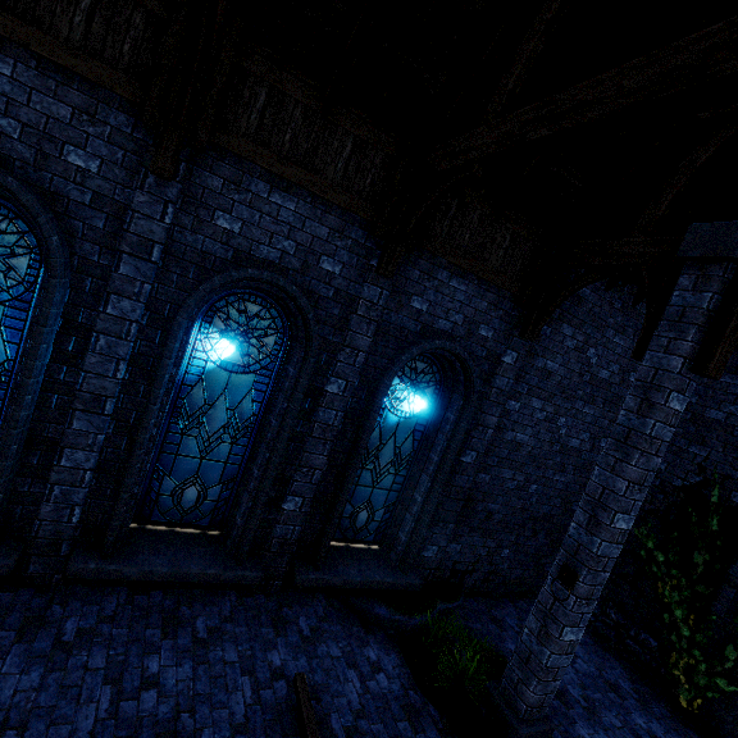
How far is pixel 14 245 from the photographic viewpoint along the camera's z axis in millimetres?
4550

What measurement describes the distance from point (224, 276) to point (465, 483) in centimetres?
554

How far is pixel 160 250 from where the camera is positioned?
476 cm

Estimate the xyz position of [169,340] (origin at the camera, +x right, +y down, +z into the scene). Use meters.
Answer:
(-2.39, -0.34, 4.86)

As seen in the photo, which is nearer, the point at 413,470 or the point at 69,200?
the point at 69,200

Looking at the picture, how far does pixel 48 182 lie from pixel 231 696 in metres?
6.03

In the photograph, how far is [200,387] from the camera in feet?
18.9

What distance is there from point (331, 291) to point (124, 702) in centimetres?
523

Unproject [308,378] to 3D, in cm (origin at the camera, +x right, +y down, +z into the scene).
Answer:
(-84, 13, 567)

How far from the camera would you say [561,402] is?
8.29 m

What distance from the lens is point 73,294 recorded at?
15.0 ft

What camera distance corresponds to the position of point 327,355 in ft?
19.7

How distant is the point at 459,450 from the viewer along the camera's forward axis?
7.49m

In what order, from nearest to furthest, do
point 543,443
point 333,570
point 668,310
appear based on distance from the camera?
point 668,310 → point 333,570 → point 543,443

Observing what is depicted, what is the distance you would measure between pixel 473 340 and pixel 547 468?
11.7 ft

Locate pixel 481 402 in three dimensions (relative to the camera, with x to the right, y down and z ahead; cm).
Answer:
(202, 61, 742)

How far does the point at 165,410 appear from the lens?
522cm

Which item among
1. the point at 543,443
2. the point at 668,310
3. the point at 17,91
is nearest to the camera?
the point at 17,91

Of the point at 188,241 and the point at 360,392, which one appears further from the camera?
the point at 360,392

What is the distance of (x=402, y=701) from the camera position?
553cm

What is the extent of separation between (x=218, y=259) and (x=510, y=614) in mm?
8742

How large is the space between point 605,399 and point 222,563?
7.99m

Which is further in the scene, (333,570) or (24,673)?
(333,570)
